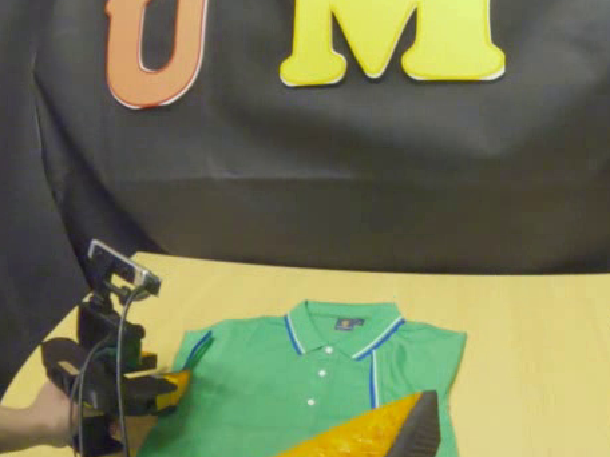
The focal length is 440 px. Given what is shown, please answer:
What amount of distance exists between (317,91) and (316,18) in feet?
0.43

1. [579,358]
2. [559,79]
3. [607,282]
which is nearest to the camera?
[579,358]

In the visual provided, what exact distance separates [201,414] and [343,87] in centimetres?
54.7

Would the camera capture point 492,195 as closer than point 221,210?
Yes

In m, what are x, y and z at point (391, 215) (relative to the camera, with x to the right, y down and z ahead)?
(0.139, -0.023, 0.679)

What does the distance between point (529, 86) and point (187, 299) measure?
0.69 m

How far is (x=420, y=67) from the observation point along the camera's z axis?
558mm

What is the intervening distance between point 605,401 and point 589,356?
8.7 centimetres

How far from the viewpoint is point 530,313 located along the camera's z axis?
1.764 feet

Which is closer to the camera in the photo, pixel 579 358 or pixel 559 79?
pixel 579 358

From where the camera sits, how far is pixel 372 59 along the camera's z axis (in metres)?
0.58

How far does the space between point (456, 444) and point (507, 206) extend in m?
0.40

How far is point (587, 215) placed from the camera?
546 mm

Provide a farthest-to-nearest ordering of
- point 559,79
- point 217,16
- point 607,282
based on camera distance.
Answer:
point 217,16 → point 607,282 → point 559,79

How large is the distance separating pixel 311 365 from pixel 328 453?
451 millimetres

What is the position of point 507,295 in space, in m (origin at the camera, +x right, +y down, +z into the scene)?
(0.300, 0.120, 0.588)

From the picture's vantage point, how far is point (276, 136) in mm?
700

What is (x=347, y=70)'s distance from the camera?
0.61 m

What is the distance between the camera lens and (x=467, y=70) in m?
0.53

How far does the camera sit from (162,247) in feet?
3.04

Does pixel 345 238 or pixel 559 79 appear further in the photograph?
pixel 345 238

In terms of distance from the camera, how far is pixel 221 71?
2.281ft

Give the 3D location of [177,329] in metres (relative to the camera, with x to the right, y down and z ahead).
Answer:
(-0.233, 0.180, 0.684)
